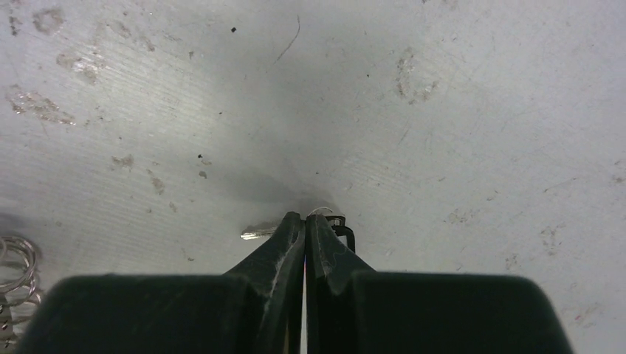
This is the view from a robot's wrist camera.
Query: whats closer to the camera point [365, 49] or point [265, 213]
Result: point [365, 49]
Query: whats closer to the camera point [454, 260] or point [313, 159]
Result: point [313, 159]
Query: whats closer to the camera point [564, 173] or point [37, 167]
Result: point [37, 167]
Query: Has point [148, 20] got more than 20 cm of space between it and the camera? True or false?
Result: False.
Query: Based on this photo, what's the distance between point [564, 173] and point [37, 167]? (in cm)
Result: 26.5
